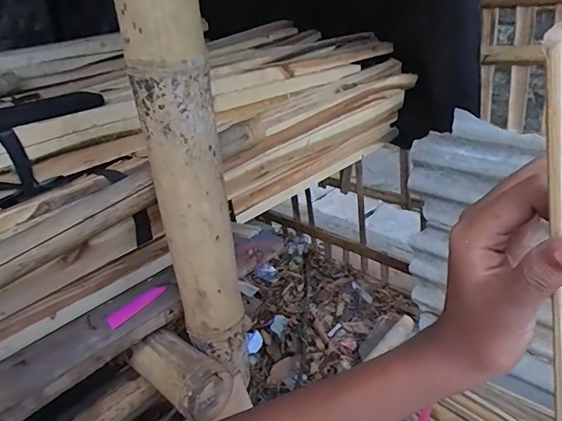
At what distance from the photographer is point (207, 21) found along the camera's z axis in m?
1.212

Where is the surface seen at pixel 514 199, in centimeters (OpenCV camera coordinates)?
(11.2, -0.5, 20.7)

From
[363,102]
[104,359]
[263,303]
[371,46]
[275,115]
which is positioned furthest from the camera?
[263,303]

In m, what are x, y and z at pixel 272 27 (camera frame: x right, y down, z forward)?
(-0.025, -0.514, 1.232)

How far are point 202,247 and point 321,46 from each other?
2.335ft

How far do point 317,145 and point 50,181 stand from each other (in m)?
0.496

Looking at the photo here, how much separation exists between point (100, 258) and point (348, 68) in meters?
0.688

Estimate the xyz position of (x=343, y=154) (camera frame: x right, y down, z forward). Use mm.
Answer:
(152, -137, 1060)

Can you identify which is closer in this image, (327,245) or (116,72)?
(116,72)

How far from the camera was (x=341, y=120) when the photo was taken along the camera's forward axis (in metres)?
0.910

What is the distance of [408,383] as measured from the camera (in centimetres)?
26.3

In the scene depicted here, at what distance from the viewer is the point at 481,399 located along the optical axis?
0.875m

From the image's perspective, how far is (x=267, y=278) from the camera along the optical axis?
153.9 cm

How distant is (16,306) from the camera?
1.768ft

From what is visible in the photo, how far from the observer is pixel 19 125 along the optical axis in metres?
0.548

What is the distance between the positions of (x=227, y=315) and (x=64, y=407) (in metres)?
0.273

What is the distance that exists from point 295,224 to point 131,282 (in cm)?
103.6

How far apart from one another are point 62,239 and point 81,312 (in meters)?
0.210

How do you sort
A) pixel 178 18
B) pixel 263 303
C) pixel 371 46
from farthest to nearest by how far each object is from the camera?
pixel 263 303 > pixel 371 46 > pixel 178 18

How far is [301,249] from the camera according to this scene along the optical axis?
171.5cm

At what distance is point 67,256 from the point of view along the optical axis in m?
0.564

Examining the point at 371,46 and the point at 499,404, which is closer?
the point at 499,404
